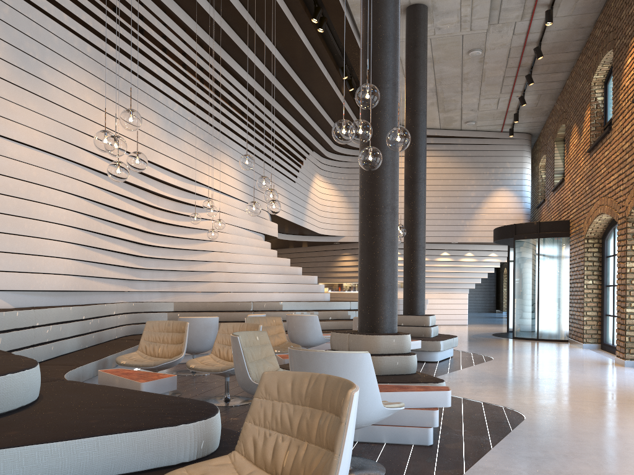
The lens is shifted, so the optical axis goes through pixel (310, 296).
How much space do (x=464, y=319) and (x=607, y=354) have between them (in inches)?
348

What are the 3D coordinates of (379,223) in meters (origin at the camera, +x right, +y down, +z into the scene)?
(0.64, -0.67, 5.03)

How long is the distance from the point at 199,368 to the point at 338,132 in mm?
2592

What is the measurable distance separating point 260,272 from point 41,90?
5507 mm

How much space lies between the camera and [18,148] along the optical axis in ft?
17.4

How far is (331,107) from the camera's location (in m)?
13.8

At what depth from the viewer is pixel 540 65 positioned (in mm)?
12067

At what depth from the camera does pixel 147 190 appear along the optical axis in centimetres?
784

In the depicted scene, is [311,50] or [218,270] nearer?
[218,270]

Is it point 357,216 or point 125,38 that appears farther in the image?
point 357,216

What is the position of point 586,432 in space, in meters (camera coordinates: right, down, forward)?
(2.17, 1.07, 4.29)

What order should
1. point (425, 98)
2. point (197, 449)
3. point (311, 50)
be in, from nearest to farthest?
point (197, 449), point (425, 98), point (311, 50)

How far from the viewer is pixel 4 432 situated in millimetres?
2038

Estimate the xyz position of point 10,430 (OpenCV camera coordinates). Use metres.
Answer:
(-1.14, 0.51, 2.06)

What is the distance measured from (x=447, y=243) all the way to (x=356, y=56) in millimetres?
7920

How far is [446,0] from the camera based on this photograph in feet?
30.0

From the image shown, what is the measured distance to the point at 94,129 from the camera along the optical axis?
20.9 ft

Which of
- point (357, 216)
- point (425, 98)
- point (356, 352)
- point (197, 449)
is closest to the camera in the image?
point (197, 449)

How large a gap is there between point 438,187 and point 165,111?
1113 cm

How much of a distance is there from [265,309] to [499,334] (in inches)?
292

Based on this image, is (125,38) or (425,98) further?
(425,98)

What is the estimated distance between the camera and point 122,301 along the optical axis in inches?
331

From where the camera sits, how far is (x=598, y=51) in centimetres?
996
